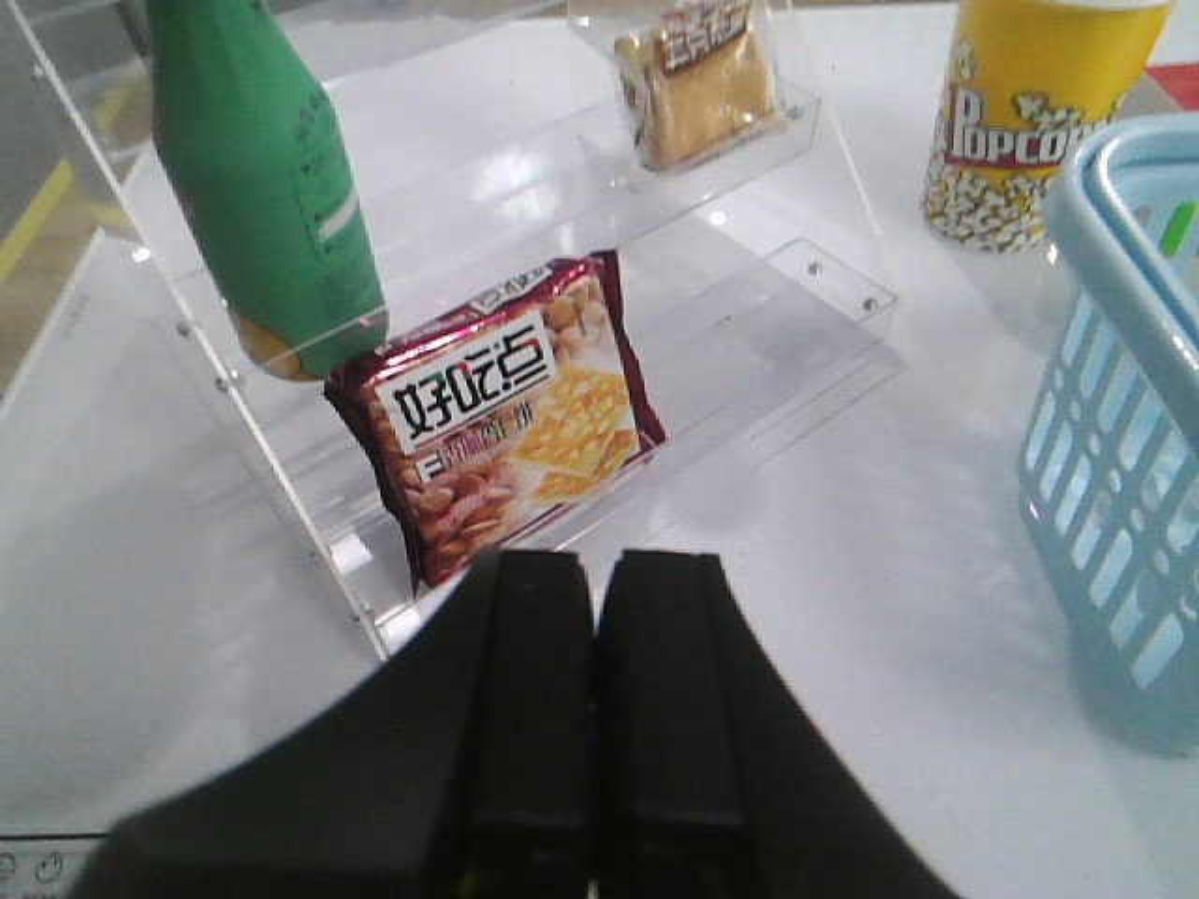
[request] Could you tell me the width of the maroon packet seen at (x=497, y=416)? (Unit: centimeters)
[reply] 13.6 cm
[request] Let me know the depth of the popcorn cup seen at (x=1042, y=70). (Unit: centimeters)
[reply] 50.4 cm
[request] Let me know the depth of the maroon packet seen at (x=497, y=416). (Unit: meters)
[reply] 0.409 m
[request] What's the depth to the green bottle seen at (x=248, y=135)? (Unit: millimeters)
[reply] 324 mm
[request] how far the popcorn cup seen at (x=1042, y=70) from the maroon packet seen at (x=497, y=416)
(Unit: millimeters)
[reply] 355 mm
